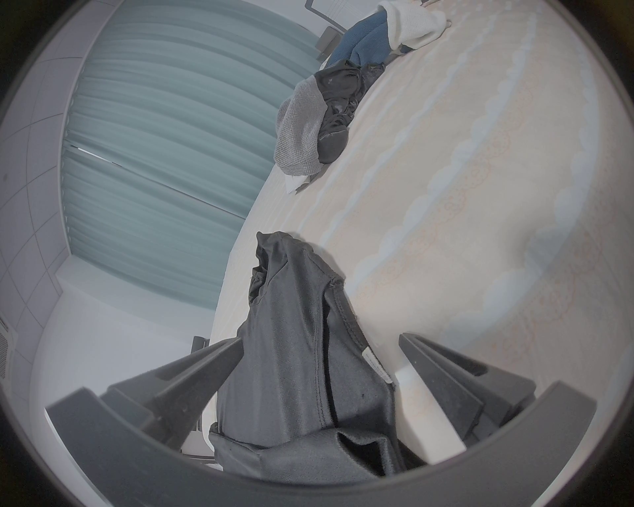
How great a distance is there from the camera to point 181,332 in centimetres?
177.4

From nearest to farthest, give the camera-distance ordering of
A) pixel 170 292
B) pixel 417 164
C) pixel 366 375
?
pixel 366 375, pixel 417 164, pixel 170 292

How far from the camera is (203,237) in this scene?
1.667m

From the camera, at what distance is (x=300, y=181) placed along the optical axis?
0.293m

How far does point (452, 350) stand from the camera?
0.064 meters

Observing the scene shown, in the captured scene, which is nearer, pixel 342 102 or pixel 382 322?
pixel 382 322

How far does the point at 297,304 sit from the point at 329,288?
0.057 m

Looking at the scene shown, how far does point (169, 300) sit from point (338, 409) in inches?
108.90

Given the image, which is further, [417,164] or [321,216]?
[321,216]

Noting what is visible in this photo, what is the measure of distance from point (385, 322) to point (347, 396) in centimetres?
6.2

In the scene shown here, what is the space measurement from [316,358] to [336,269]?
0.084 m

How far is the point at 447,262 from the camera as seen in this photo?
0.273 feet

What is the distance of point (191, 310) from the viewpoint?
2006mm

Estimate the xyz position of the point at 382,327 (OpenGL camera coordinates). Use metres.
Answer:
(0.044, -0.049, -0.104)

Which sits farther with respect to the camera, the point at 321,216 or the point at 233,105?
the point at 233,105

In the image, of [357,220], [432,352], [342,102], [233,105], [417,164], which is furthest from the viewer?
[233,105]

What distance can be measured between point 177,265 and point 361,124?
2.429m

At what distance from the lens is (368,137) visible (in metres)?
0.196

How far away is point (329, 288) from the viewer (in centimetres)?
14.7

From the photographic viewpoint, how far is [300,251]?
0.209 metres

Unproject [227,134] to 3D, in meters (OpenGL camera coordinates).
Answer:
(-0.730, 0.977, -1.131)

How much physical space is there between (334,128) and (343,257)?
0.228m

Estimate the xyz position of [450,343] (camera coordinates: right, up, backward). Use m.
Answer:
(0.068, -0.045, -0.067)
